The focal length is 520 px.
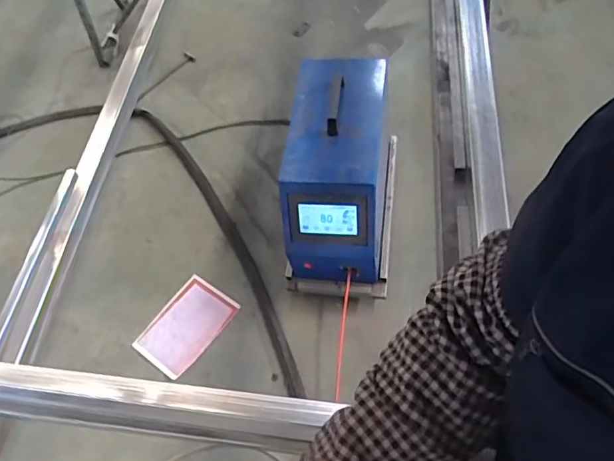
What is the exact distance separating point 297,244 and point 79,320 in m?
0.725

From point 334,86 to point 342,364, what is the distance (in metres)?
0.771

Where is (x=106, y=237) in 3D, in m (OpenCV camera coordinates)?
(-0.666, 0.023, 1.718)

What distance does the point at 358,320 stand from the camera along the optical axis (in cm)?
150.8

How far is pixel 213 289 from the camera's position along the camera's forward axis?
5.376 feet

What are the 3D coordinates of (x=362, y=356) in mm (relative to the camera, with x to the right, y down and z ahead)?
(157, 358, 1469)

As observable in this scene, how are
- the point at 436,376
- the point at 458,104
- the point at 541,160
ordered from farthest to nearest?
the point at 541,160, the point at 458,104, the point at 436,376

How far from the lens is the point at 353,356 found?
4.798ft

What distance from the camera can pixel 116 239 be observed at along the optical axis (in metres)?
1.711

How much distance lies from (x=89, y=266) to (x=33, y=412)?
112.5cm

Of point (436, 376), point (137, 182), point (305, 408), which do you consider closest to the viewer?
point (436, 376)

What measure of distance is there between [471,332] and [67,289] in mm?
1481

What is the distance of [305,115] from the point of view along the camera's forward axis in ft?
4.587

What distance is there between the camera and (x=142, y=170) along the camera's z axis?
186.8 cm

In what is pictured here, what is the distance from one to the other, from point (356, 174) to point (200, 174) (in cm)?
78.2

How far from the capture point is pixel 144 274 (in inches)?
65.66

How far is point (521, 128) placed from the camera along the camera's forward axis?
1645 millimetres

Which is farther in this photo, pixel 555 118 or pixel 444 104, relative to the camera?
pixel 555 118

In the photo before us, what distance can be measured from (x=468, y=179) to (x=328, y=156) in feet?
2.110

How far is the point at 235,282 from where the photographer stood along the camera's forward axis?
1.627 m

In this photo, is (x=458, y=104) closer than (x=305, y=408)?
No

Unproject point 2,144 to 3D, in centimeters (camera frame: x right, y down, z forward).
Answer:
(-127.5, -35.8, 216.8)

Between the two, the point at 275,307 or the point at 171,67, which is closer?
the point at 275,307
